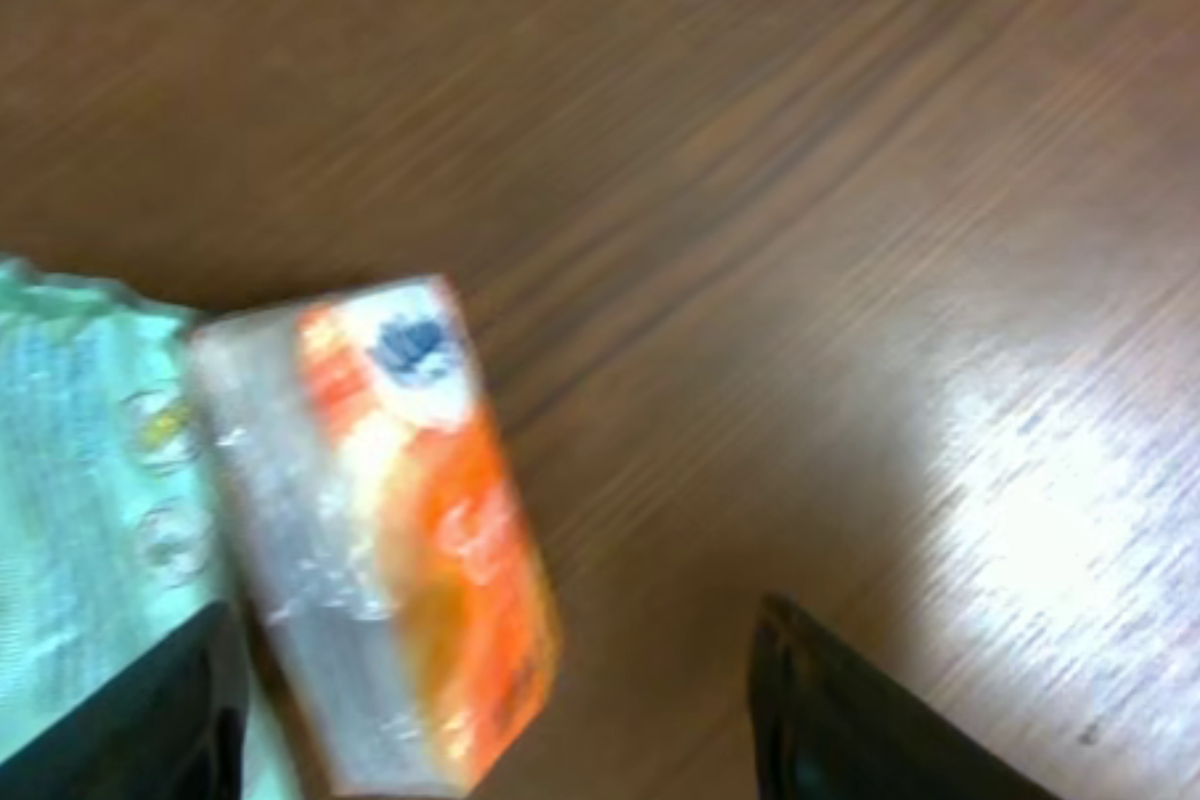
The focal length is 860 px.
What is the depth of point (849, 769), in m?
0.07
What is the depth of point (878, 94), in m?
0.20
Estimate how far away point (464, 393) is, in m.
0.14
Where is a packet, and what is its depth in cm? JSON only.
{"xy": [398, 584], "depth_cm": 12.4}
